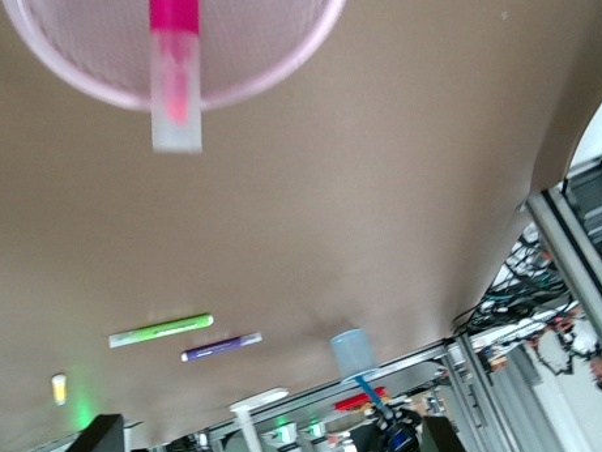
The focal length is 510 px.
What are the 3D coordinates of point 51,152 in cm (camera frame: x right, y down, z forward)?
(-15.1, -4.5, 30.8)

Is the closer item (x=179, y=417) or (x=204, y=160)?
(x=204, y=160)

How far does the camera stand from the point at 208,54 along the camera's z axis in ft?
0.585

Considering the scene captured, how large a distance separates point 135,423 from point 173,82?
1.296 m

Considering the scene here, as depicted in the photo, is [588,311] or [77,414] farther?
[77,414]

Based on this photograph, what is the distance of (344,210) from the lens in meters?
0.526

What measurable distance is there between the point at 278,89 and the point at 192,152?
0.252 ft

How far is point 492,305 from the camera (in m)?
1.435

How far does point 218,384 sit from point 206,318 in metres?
0.547

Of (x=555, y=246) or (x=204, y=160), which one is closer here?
(x=204, y=160)

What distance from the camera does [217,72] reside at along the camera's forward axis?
176 millimetres

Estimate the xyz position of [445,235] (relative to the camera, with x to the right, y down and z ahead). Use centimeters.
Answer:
(20.8, 1.4, 72.2)

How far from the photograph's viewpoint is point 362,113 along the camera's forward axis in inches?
14.98

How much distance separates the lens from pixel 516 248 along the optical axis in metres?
0.944

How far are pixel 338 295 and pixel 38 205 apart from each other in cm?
53.8

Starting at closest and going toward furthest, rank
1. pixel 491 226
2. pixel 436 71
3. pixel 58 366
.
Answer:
pixel 436 71
pixel 58 366
pixel 491 226

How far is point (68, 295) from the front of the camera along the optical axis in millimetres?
490

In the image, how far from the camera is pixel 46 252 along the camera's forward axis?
1.338 ft

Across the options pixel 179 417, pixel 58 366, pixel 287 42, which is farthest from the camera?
pixel 179 417

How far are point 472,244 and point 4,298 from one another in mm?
652

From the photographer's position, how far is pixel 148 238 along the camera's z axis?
441 mm

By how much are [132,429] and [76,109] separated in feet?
4.136

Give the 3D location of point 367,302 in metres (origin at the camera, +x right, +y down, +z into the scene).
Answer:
(0.121, 0.139, 0.917)
